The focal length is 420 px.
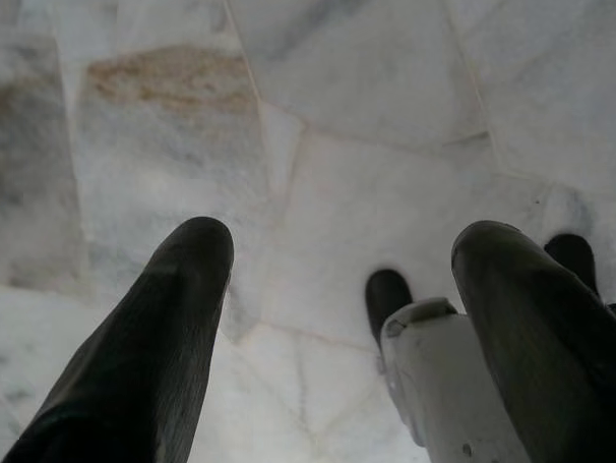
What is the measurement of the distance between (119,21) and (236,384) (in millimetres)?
608

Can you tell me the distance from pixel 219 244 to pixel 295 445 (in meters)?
0.647

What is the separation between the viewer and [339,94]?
2.069 feet

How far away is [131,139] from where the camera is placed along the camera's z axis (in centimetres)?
66.4

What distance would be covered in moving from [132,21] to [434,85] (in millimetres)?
488

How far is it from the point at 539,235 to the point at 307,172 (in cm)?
35.9

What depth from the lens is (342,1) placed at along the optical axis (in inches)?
24.63

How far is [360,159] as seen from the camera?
2.057 feet

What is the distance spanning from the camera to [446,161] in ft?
2.028

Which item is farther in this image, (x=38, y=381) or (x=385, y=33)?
(x=38, y=381)

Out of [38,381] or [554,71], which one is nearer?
[554,71]

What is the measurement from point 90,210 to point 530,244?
0.708m

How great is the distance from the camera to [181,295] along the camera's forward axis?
2.66 inches

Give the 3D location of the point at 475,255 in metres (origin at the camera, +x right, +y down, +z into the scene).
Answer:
(0.033, 0.005, 0.082)

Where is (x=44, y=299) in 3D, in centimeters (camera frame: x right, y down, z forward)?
(-43.3, 11.2, 68.3)

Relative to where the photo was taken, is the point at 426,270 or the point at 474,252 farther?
the point at 426,270

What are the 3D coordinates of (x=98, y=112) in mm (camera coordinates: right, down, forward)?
(-340, -193, 670)

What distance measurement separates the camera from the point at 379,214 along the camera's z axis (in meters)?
0.628

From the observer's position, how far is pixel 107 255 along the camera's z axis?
0.671 metres

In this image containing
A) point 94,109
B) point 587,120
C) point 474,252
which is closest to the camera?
point 474,252

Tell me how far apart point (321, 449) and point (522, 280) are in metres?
0.661

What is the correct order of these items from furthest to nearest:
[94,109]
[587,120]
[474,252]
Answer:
1. [94,109]
2. [587,120]
3. [474,252]

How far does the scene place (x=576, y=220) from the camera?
1.975ft
